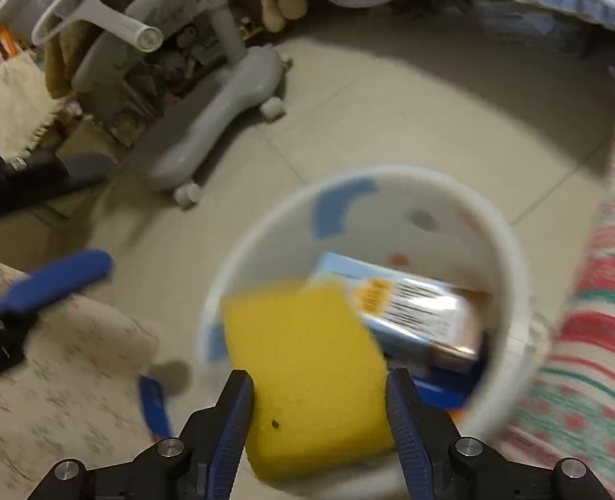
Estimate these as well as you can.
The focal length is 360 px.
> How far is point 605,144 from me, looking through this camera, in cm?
I'd say 46.0 cm.
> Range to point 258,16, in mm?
Close to 1221 mm.
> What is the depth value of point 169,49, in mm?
Roughly 1244 mm.
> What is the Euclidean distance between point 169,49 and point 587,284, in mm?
About 1552 mm, straight-line.
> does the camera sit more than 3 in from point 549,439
yes
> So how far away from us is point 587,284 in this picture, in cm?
The camera is 12.2 cm from point 587,284.
